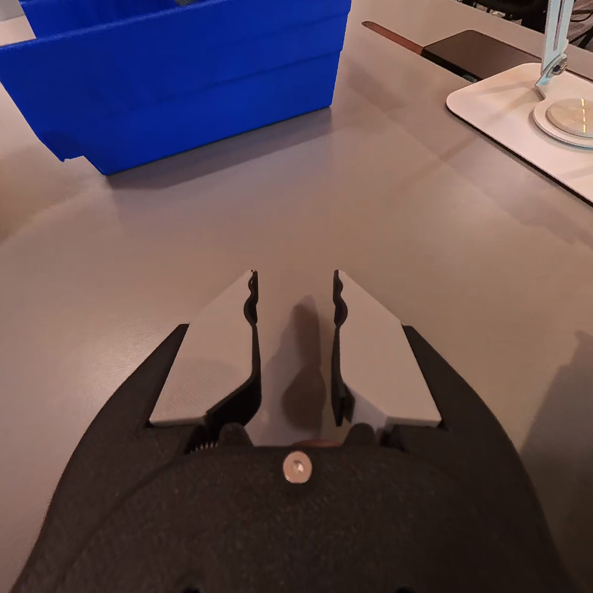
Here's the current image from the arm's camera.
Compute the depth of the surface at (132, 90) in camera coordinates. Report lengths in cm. The surface at (132, 90) sits about 20.4 cm away.
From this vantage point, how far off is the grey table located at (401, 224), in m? I'd say 0.215 m.
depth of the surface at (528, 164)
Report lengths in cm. It's 24.2 cm away.
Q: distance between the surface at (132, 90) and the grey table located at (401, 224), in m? The distance is about 0.249 m.
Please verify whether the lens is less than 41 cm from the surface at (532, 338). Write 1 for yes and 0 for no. 1
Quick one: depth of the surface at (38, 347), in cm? It's 17.8 cm away.
